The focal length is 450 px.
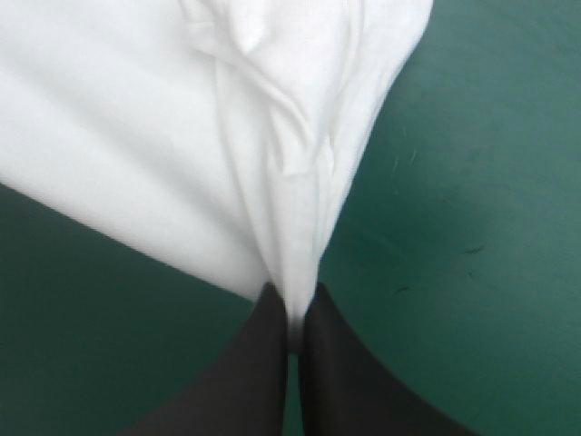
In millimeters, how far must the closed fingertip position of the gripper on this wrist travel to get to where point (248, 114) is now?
66

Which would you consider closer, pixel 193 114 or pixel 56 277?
pixel 193 114

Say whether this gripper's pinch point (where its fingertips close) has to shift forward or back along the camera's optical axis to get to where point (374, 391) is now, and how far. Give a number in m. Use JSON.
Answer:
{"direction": "back", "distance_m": 0.051}

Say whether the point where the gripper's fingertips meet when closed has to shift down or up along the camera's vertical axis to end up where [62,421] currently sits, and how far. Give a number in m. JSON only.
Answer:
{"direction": "down", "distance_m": 0.075}

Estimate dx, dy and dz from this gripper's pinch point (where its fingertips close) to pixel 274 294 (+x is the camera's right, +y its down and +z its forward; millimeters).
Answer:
(-5, -8, -14)

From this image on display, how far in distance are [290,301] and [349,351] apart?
2.5 cm

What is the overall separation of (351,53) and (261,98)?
3.4 centimetres

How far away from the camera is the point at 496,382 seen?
0.587 ft

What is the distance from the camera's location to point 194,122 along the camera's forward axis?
0.506 ft

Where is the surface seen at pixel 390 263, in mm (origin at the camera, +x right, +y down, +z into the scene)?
(41, 27, 181)

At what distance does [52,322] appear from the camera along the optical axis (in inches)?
8.18

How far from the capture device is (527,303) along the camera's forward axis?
0.172 meters

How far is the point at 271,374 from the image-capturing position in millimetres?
77

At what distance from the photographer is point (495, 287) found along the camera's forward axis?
0.173 metres

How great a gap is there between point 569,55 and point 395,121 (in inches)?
2.44

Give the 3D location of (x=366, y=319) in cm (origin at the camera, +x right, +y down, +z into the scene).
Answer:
(3.2, 5.1, 18.6)

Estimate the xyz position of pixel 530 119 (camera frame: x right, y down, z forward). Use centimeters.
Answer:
(8.7, -2.8, 16.3)

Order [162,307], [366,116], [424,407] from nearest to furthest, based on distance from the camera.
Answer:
[424,407] < [366,116] < [162,307]

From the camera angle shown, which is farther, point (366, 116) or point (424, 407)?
point (366, 116)

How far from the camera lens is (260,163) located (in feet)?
0.470

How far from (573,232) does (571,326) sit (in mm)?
36

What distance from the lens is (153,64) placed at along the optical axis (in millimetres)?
157

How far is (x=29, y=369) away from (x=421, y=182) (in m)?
0.199

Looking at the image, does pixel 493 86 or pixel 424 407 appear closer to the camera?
pixel 424 407

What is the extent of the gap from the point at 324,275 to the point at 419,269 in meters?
0.038

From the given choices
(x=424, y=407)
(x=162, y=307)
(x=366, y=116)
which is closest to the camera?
(x=424, y=407)

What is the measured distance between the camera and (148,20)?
15.7cm
